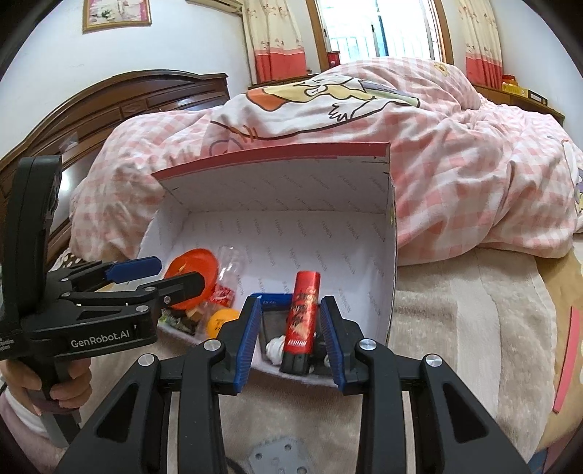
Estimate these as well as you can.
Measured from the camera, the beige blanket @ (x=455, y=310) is 0.166 m away.
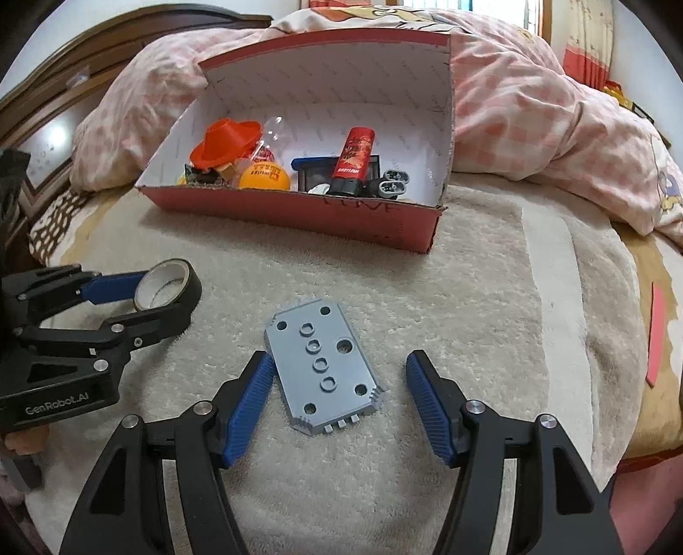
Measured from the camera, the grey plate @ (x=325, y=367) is 0.112 m away.
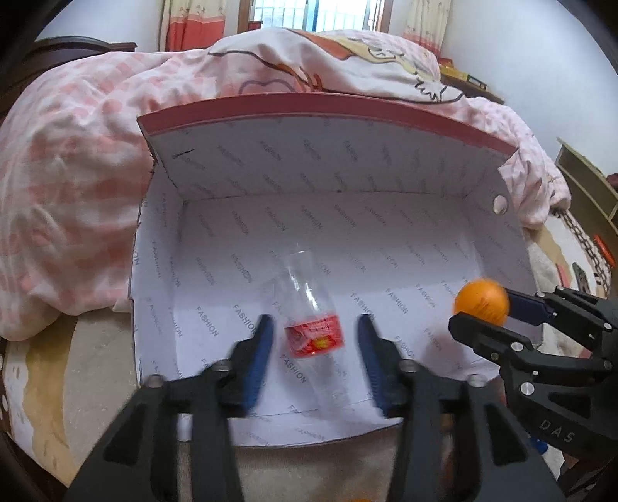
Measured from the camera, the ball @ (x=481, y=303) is 0.111 m away.
